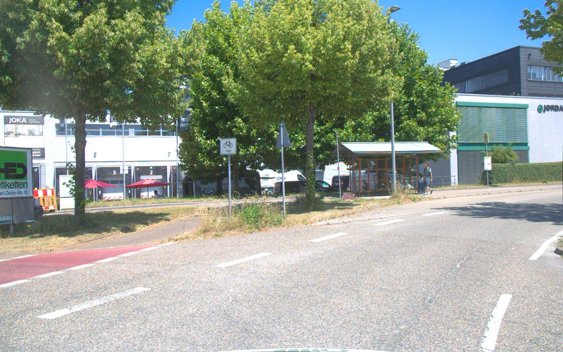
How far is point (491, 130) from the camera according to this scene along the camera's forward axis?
3867cm

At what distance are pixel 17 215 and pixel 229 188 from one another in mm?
17291

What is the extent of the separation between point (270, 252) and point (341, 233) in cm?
277

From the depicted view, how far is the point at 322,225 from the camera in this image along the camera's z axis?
12617mm

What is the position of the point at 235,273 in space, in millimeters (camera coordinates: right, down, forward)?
(-787, 1477, 7285)

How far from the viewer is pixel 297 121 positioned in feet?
62.7

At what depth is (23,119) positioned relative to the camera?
154 feet

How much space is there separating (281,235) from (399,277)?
463cm

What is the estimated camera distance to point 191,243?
35.8ft

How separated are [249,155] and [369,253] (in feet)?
56.1

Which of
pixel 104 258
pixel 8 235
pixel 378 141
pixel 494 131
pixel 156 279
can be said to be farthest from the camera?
pixel 494 131

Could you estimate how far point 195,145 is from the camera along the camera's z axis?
84.5 ft

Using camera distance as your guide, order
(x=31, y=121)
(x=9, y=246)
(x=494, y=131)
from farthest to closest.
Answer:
1. (x=31, y=121)
2. (x=494, y=131)
3. (x=9, y=246)

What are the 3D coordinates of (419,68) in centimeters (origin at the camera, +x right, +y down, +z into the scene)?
(797, -596, 2827)

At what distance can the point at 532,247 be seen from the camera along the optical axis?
9047 millimetres

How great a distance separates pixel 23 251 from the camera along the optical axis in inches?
459

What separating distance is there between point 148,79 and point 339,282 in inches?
369

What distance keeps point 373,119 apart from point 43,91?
18.6 metres

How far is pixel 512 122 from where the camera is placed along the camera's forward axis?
39.5m

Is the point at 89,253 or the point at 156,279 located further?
the point at 89,253

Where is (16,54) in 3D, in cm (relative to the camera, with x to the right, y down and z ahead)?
(-703, -296, 1233)

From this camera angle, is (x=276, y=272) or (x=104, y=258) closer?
(x=276, y=272)

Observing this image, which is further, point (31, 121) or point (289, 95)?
point (31, 121)
